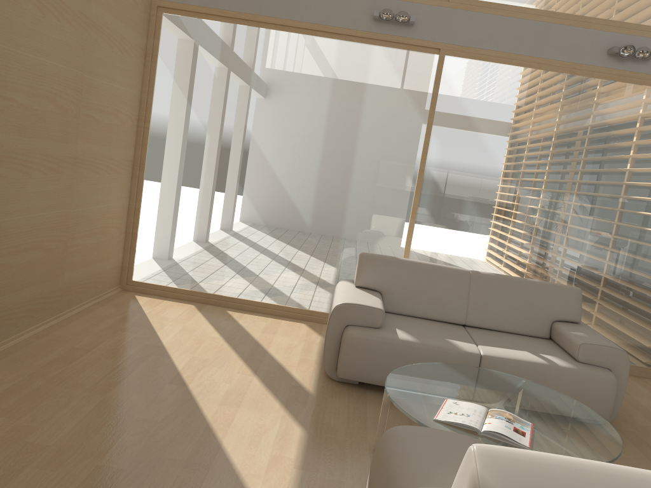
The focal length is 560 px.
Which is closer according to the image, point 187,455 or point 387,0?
point 187,455

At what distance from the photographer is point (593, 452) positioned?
8.48 feet

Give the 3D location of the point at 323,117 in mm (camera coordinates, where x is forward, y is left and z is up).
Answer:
(5150, 20, 1153)

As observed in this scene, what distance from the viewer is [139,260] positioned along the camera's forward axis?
5410 mm

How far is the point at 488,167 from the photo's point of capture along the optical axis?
16.7ft

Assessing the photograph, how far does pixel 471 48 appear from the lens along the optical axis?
498cm

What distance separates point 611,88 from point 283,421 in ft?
13.3

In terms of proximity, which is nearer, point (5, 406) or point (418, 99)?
point (5, 406)

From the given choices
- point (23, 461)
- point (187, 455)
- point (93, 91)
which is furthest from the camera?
point (93, 91)

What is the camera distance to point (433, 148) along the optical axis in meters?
5.11

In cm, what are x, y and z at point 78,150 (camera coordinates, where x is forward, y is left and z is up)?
(419, 184, 70)

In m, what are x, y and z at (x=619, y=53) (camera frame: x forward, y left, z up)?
(4.83, -2.52, 1.64)

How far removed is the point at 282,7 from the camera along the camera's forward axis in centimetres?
502

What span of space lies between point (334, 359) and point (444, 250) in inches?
71.7

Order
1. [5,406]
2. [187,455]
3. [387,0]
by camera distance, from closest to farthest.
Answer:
[187,455], [5,406], [387,0]

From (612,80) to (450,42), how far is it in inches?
57.4

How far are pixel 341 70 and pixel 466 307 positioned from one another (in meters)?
2.39

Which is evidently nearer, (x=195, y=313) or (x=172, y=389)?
(x=172, y=389)

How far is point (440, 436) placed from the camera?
2022 millimetres

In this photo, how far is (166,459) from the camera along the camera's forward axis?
2.64 meters

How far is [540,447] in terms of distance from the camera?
255 cm

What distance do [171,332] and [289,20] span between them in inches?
114

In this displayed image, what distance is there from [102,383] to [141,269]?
7.26ft
